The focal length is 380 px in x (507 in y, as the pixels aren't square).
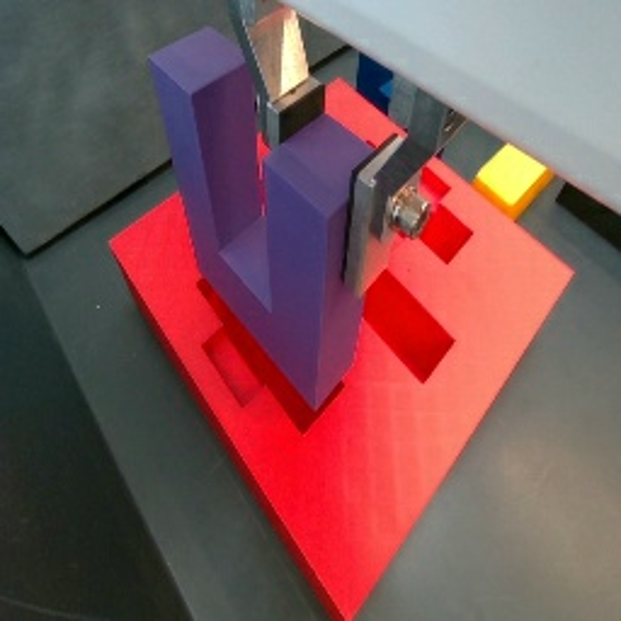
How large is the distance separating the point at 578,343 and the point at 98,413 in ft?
1.20

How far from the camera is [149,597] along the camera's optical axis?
0.637ft

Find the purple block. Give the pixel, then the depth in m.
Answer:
(272, 224), 0.138 m

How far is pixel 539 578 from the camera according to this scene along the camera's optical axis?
0.745ft

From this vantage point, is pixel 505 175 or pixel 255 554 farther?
pixel 505 175

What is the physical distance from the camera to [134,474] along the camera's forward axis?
0.25 m

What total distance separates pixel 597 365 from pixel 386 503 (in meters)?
0.21

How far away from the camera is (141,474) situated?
0.810 ft

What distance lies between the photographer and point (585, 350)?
0.973 feet

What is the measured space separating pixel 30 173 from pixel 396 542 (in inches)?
13.58

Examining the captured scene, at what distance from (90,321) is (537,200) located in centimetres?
41.2

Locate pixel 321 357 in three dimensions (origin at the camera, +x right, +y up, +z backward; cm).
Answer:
(0.8, -1.4, -16.1)

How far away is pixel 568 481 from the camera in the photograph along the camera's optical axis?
0.829ft

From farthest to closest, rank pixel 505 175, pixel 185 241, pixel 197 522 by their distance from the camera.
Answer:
pixel 505 175 > pixel 185 241 > pixel 197 522

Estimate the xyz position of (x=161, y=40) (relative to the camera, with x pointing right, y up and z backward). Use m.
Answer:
(-0.133, 0.193, -0.354)

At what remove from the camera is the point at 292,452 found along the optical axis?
0.665ft

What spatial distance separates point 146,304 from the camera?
0.24 metres

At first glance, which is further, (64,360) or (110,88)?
(110,88)
